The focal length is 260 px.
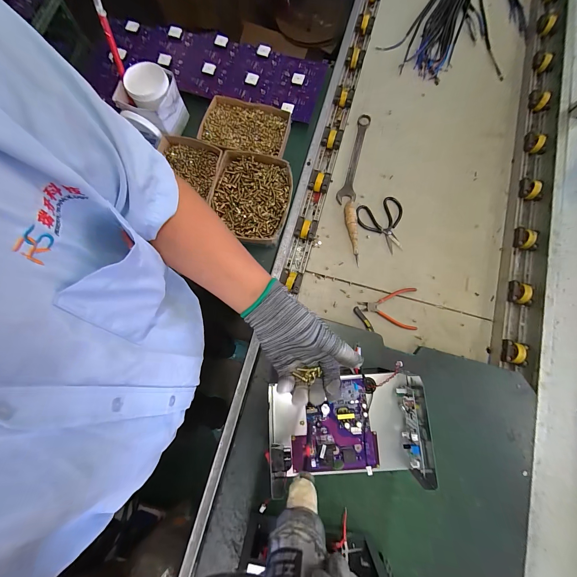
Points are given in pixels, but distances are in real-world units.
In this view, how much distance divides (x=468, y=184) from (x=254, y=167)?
2.089 feet

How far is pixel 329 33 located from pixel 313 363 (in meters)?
1.752

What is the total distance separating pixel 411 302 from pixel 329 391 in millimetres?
444

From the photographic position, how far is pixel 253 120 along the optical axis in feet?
2.222

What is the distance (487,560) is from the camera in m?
0.462

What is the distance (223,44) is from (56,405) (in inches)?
37.35

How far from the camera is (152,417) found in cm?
28.7

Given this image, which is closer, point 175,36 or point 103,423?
point 103,423

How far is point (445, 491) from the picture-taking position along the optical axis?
51.0 centimetres

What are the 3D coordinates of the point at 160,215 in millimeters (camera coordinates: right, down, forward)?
(-147, -84, 301)

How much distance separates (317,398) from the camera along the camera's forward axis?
13.52 inches

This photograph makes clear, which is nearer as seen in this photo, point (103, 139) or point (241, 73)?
point (103, 139)

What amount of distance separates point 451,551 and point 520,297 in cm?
55.5

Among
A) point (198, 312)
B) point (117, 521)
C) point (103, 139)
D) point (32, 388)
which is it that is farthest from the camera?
point (117, 521)

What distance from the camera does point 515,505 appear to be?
0.495 meters

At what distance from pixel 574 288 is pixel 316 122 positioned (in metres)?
0.748

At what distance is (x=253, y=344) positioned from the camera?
586mm

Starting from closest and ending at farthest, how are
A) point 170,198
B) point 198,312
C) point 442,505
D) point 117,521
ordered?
1. point 170,198
2. point 198,312
3. point 442,505
4. point 117,521

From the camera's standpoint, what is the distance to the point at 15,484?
17.2 cm

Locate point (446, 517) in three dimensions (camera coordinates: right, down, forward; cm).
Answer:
(29.7, 43.3, 49.7)

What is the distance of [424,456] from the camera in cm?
37.8

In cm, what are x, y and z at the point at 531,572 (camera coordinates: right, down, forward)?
(46.6, 54.6, 50.6)

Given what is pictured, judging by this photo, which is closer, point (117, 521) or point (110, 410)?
point (110, 410)
